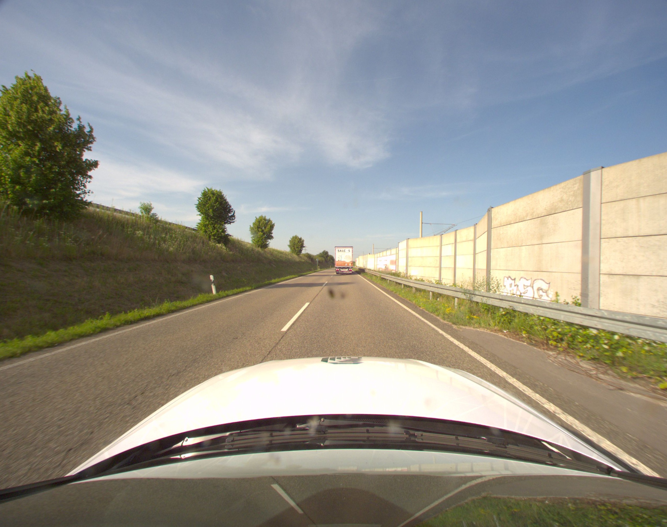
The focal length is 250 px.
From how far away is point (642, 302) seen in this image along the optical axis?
6399mm

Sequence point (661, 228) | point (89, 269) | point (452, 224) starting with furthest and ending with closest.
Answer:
1. point (452, 224)
2. point (89, 269)
3. point (661, 228)

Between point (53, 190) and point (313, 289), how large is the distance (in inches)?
500

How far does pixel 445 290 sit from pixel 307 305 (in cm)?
501

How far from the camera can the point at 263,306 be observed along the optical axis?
872 cm

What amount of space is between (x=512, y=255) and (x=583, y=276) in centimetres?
337

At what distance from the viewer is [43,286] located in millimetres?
7903

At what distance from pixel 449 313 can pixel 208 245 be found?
22525 millimetres

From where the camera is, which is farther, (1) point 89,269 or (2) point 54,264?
(1) point 89,269

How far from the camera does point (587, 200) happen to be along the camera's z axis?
24.5 ft

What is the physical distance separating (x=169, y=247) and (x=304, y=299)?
35.5ft

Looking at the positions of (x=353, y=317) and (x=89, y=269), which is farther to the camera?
(x=89, y=269)

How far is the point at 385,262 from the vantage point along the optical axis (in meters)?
53.7

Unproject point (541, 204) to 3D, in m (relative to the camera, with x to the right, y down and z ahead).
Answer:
(7.54, -2.09, 9.27)

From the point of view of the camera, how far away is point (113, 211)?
54.6 ft

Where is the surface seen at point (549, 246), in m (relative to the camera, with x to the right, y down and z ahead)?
(7.48, -0.55, 8.84)

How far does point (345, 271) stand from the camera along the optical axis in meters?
36.5

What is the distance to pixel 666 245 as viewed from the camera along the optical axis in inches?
239

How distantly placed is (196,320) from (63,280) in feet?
20.2

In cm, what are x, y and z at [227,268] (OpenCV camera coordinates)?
(-950, 55, 2135)

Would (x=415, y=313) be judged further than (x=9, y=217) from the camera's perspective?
No

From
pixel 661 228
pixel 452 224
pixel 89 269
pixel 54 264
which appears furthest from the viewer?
pixel 452 224

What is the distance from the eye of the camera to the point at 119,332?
5.23 m
